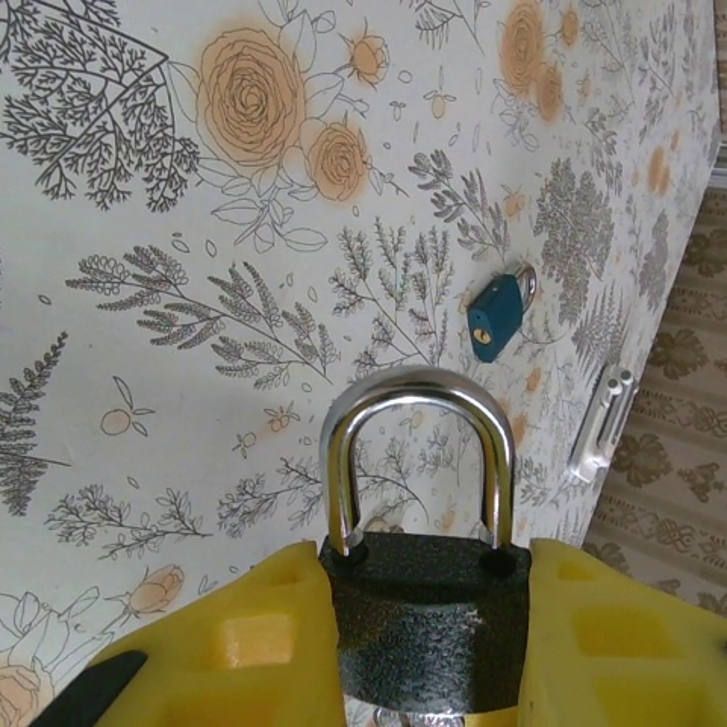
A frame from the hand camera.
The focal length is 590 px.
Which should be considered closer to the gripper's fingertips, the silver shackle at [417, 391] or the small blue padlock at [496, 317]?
The silver shackle.

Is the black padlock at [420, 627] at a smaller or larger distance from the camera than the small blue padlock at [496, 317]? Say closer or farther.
Closer.

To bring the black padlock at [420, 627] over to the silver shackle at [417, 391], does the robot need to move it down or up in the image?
Up.

